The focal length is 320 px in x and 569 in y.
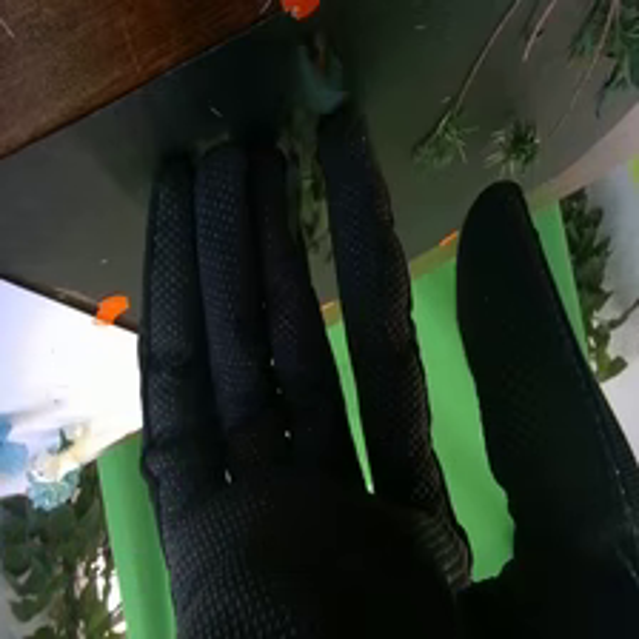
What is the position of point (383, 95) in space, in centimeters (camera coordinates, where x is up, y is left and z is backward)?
(5.1, -2.5, -13.0)

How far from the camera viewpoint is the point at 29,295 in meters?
0.131

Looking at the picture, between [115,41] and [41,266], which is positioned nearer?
[115,41]

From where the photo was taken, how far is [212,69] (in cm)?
9.0

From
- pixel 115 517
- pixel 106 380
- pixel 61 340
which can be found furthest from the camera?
pixel 115 517

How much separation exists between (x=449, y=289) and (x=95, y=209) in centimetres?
130.5

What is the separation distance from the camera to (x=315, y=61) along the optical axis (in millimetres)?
102

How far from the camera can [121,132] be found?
3.70 inches

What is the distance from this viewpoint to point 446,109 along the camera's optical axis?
158 millimetres

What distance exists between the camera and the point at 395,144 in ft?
0.534

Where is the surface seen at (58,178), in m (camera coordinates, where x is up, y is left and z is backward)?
(0.024, 0.080, -0.097)

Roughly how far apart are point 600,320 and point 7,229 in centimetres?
301.6

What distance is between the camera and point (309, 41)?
3.82 inches

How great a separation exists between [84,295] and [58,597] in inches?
123.66

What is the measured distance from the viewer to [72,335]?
16.9 cm

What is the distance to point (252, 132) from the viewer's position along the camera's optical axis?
0.111m

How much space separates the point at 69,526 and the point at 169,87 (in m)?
3.193

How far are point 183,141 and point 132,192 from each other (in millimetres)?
24

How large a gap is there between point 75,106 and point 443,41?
119 mm

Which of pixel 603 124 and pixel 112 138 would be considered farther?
pixel 603 124

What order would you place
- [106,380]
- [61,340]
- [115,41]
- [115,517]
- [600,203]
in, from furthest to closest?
[600,203] → [115,517] → [106,380] → [61,340] → [115,41]

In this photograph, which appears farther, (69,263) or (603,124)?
(603,124)

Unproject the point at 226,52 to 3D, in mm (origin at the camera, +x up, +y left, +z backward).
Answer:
(41, 26, -89)
